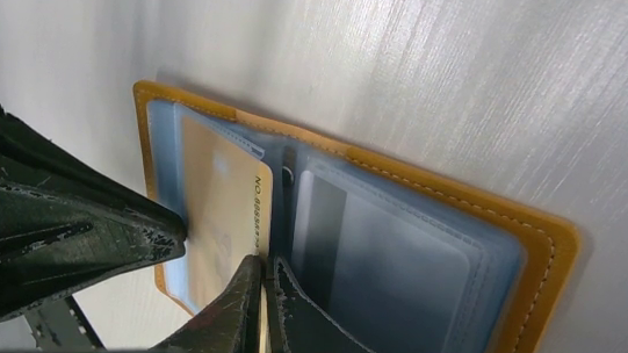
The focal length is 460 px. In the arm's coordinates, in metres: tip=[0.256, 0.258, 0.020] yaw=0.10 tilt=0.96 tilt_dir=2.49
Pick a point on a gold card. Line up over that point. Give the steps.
Gold card: at (226, 181)
Going straight down, the gripper lands at: (287, 256)
Gap right in the picture ≈ -0.014 m
Gap up in the picture ≈ 0.025 m
Picture right, in the arm's axes = (cos(yaw), sin(yaw)) = (cos(0.10), sin(0.10)) = (0.995, 0.100)
Picture up, in the arm's axes = (-sin(yaw), cos(yaw)) = (-0.100, 0.995)
Move = gap right × picture right + gap up × picture up = -0.014 × (0.995, 0.100) + 0.025 × (-0.100, 0.995) = (-0.016, 0.023) m
Goal = tip + move = (0.256, 0.258) + (-0.016, 0.023) = (0.240, 0.281) m
Distance to move = √((-0.016)² + 0.023²) = 0.028 m
Lined up to begin with (within 0.02 m)? 0.028 ≥ 0.02, so no
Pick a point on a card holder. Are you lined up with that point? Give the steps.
Card holder: at (428, 265)
Going straight down, the gripper lands at: (287, 256)
Gap right in the picture ≈ 0.057 m
Gap up in the picture ≈ 0.019 m
Picture right, in the arm's axes = (cos(yaw), sin(yaw)) = (cos(0.10), sin(0.10)) = (0.995, 0.100)
Picture up, in the arm's axes = (-sin(yaw), cos(yaw)) = (-0.100, 0.995)
Move = gap right × picture right + gap up × picture up = 0.057 × (0.995, 0.100) + 0.019 × (-0.100, 0.995) = (0.055, 0.025) m
Goal = tip + move = (0.256, 0.258) + (0.055, 0.025) = (0.311, 0.283) m
Distance to move = √(0.055² + 0.025²) = 0.060 m
Lined up (within 0.02 m)? 0.060 ≥ 0.02, so no
